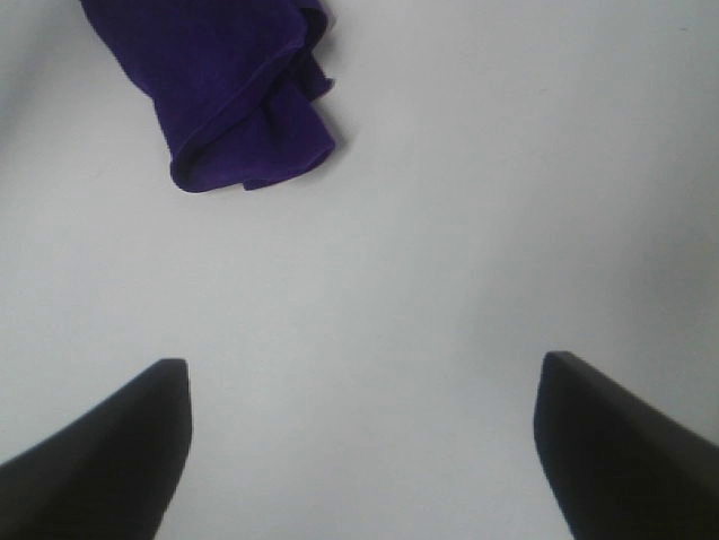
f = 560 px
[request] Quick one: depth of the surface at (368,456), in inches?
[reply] 15.3 inches
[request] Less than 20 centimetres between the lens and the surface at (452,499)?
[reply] No
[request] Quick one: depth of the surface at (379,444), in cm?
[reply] 38.7 centimetres
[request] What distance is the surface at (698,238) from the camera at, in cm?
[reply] 34.8 centimetres
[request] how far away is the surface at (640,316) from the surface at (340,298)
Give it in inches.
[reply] 7.5 inches
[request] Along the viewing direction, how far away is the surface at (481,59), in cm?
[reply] 35.9 centimetres
